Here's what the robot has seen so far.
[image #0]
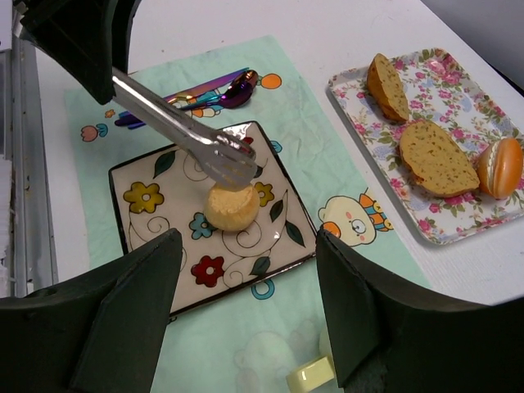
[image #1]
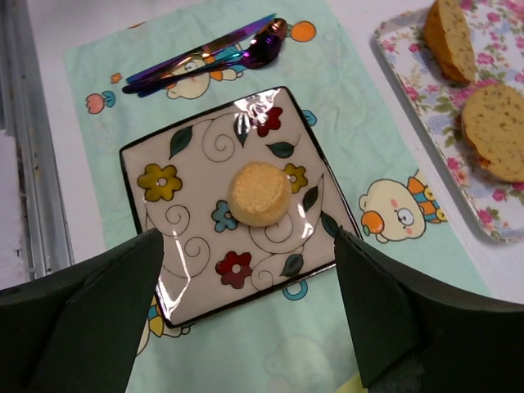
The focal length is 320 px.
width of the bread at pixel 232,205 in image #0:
0.06 meters
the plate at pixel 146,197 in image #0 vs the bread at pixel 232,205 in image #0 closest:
The bread
